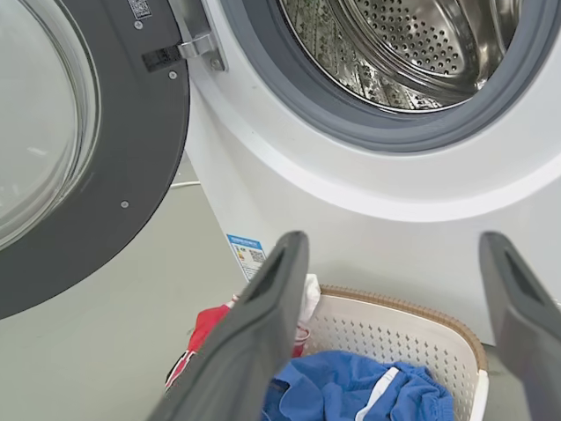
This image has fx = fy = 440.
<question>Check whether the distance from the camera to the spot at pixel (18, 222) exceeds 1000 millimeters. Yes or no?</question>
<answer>no</answer>
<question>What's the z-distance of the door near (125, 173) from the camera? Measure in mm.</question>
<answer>It's roughly 520 millimeters from the lens.</answer>
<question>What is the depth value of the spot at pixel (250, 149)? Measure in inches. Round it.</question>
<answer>It's about 23 inches away.</answer>
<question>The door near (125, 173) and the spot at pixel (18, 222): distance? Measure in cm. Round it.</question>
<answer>Close to 11 centimeters.</answer>
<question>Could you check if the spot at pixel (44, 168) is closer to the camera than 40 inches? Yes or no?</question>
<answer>yes</answer>
